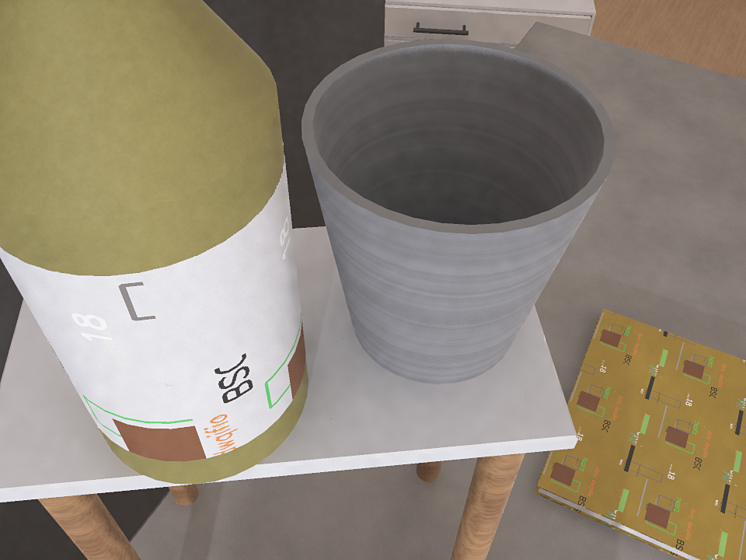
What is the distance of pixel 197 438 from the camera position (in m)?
0.19

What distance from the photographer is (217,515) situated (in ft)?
1.37

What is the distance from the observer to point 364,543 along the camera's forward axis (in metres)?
0.41

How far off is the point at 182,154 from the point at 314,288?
0.13 m

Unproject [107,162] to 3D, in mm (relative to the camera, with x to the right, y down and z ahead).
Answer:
(-47, -21, 125)

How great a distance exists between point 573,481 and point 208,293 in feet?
1.10

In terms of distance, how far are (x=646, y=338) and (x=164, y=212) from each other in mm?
431

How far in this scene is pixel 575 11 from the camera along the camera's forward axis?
65.75 inches

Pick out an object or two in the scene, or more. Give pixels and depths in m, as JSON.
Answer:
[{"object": "cup", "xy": [451, 168], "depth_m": 0.242}]

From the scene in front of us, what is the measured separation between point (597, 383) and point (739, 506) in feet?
0.35

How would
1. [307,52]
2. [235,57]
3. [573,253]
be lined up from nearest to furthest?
[235,57], [573,253], [307,52]

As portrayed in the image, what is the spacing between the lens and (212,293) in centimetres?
15.3

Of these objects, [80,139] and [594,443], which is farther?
[594,443]

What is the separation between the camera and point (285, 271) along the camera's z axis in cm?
17.6

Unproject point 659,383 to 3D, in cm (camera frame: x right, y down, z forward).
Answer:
(18.9, 6.9, 46.9)

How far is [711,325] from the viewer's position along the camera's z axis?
1.684 ft

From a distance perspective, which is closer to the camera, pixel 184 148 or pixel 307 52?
pixel 184 148

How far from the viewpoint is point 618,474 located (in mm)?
427
